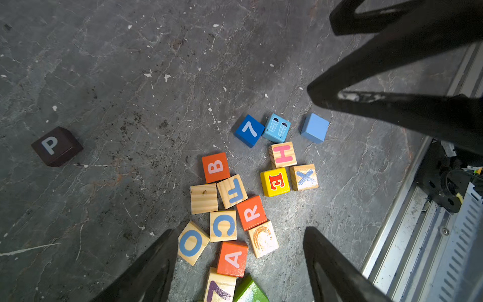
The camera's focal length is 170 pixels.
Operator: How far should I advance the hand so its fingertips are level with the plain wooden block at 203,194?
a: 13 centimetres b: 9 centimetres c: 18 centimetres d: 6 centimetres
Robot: b: 9 centimetres
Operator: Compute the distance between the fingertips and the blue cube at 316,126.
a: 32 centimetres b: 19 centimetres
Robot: b: 19 centimetres
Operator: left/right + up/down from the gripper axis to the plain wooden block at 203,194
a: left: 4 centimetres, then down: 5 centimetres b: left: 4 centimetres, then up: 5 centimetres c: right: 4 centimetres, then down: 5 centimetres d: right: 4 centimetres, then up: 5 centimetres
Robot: a: left: 4 centimetres, then down: 5 centimetres
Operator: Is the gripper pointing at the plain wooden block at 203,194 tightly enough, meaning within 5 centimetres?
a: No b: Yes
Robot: a: No
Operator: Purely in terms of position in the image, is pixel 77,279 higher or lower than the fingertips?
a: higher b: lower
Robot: b: lower
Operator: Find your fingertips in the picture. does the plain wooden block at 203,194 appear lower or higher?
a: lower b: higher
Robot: b: higher
